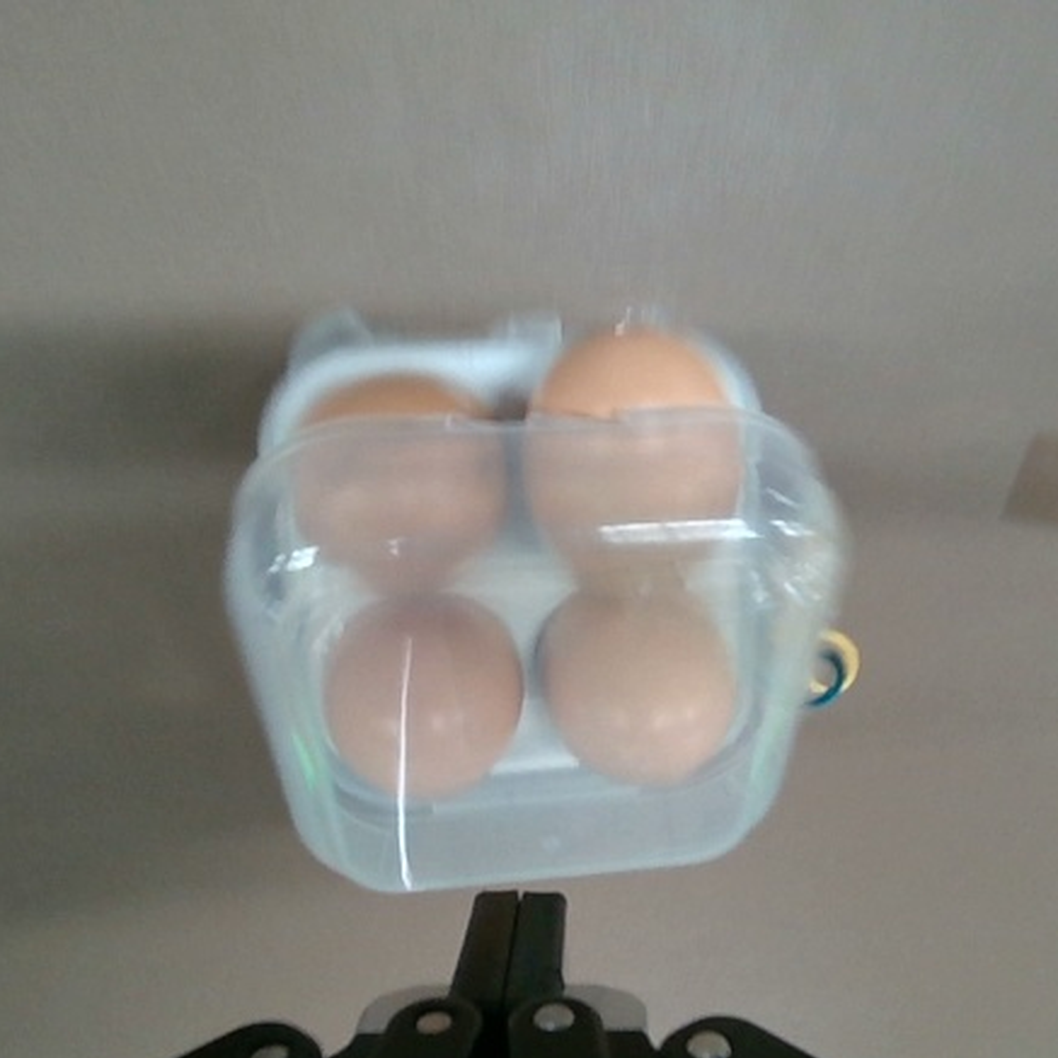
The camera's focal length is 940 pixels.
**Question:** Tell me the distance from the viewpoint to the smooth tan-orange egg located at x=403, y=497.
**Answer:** Roughly 17 cm

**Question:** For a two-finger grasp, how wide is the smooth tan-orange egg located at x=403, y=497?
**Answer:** Roughly 4 cm

